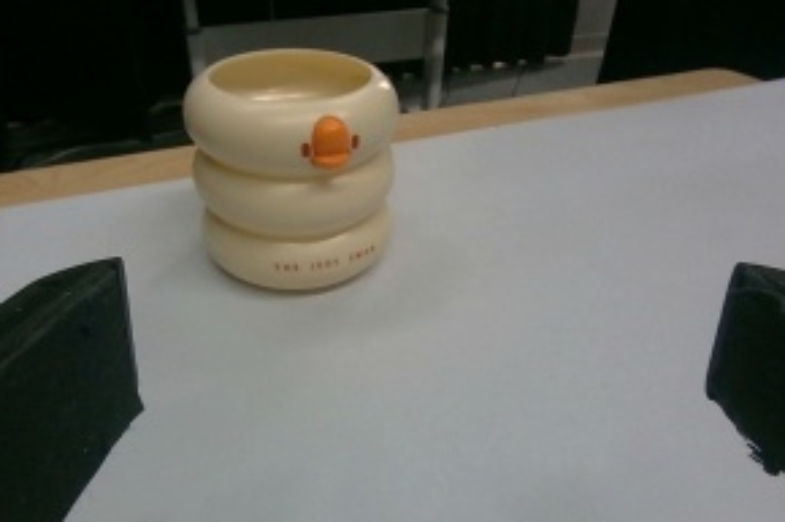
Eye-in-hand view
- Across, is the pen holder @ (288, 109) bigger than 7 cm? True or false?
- true
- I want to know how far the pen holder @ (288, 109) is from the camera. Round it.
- 25 cm or so.
